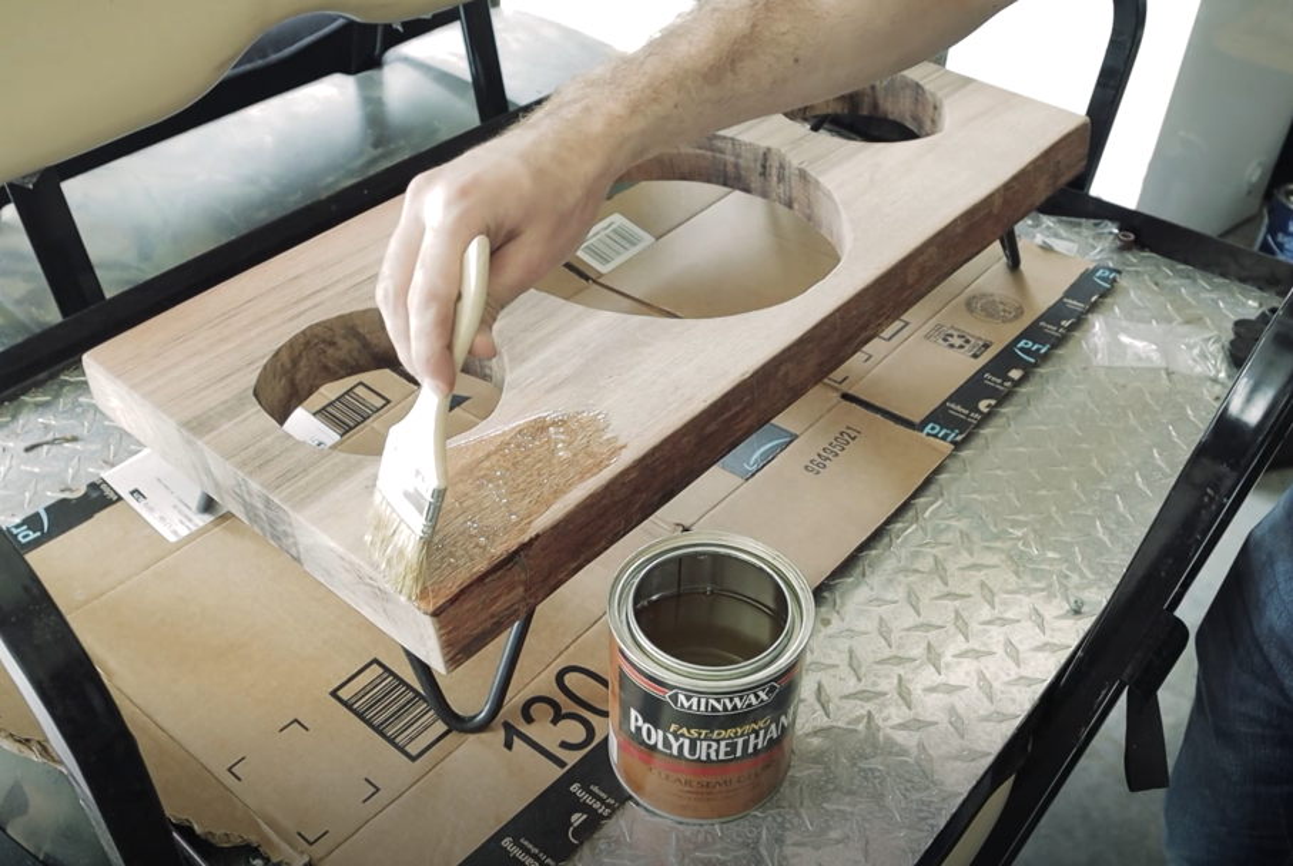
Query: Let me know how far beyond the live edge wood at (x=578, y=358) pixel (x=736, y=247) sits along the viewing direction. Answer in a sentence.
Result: Subtracting the depth of the live edge wood at (x=578, y=358) from that of pixel (x=736, y=247) gives 12.9 inches.
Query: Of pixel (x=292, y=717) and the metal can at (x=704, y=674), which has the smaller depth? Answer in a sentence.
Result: For pixel (x=292, y=717) versus the metal can at (x=704, y=674), closer to the camera is the metal can at (x=704, y=674).
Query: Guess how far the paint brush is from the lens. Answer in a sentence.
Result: The distance between the camera and the paint brush comes out to 31.9 inches.
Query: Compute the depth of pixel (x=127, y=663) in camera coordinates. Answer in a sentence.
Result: The z-distance from the camera to pixel (x=127, y=663) is 40.0 inches.
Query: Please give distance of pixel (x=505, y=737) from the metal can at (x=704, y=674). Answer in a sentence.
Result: The distance of pixel (x=505, y=737) from the metal can at (x=704, y=674) is about 7.9 inches.
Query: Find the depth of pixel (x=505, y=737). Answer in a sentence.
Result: The z-distance from the camera to pixel (x=505, y=737) is 38.8 inches.
